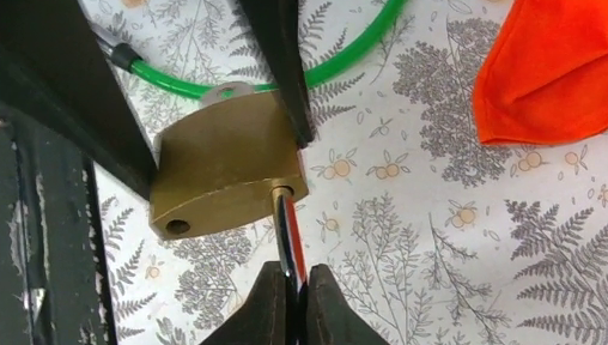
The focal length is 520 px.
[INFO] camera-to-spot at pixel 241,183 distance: 145 millimeters.
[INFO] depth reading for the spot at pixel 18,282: 406 millimeters.
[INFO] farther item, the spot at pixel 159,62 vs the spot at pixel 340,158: The spot at pixel 159,62.
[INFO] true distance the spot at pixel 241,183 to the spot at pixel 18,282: 346 millimeters.
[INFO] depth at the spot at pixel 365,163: 380 millimeters.
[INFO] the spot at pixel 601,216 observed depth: 333 millimeters.
